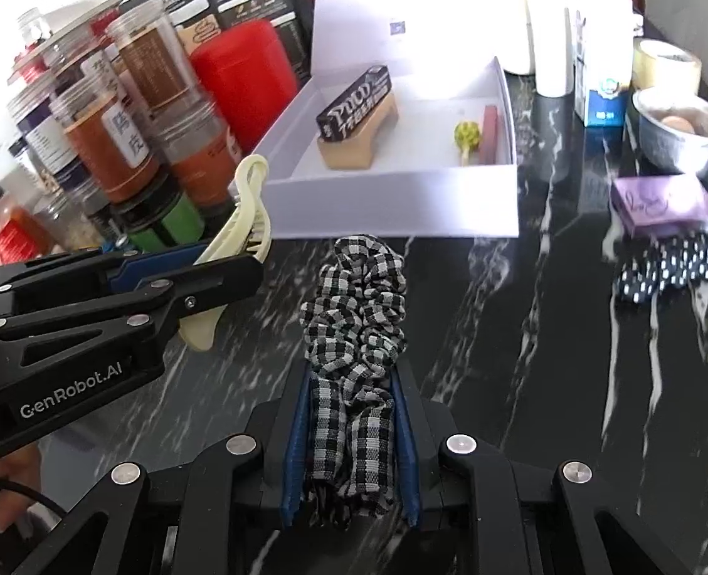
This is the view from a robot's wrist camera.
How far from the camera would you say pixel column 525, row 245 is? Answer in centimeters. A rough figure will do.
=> 25
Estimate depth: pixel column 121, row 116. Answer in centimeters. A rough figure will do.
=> 27
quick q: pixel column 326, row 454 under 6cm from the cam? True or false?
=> false
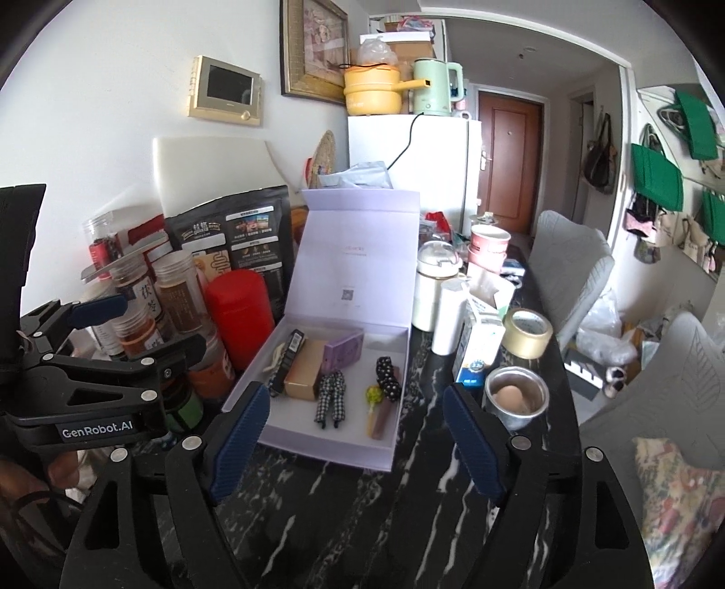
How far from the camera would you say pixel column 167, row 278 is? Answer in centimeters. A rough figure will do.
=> 30
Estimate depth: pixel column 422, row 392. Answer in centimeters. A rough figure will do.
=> 41
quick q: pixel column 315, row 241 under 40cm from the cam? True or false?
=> false
